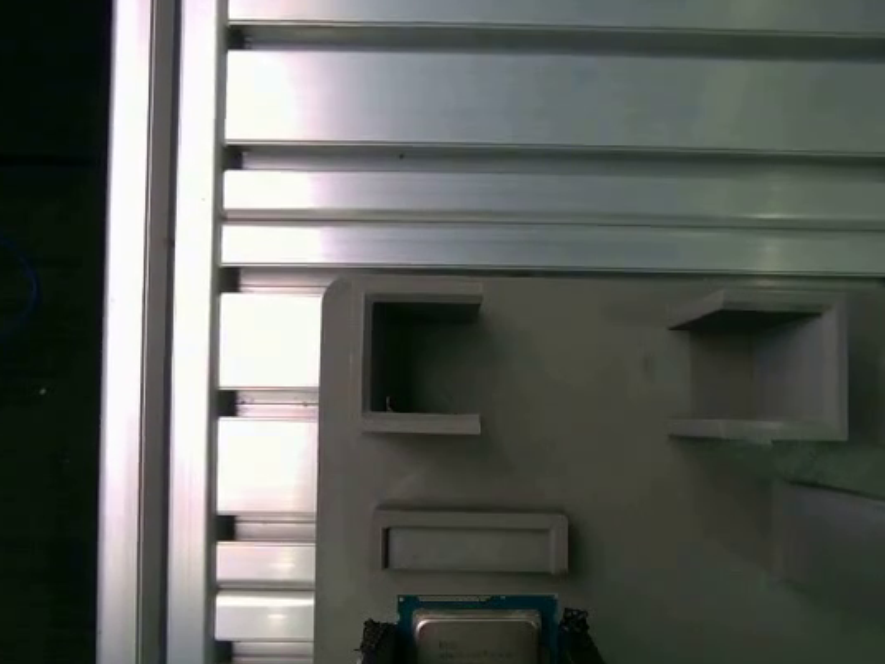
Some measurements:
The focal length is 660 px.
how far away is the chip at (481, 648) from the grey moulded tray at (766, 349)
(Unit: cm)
12.1 centimetres
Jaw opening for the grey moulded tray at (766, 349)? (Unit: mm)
46 millimetres
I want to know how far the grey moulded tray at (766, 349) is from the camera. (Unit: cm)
19.3 centimetres
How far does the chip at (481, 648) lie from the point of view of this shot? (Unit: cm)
14.7 centimetres
